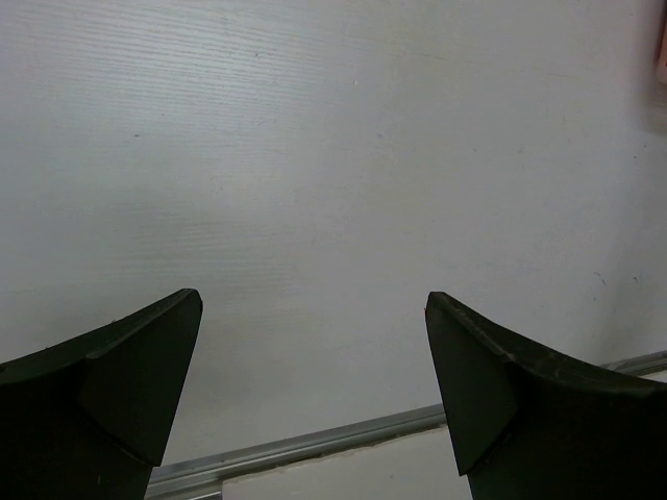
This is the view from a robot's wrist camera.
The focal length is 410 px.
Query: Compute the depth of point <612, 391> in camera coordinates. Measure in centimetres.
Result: approx. 6 centimetres
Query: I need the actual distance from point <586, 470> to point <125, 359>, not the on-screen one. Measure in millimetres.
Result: approx. 95 millimetres
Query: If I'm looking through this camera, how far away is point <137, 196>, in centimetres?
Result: approx. 32 centimetres
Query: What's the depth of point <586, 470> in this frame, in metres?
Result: approx. 0.06 metres
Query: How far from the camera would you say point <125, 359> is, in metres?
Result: approx. 0.10 metres
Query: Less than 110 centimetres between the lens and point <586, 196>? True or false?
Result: true
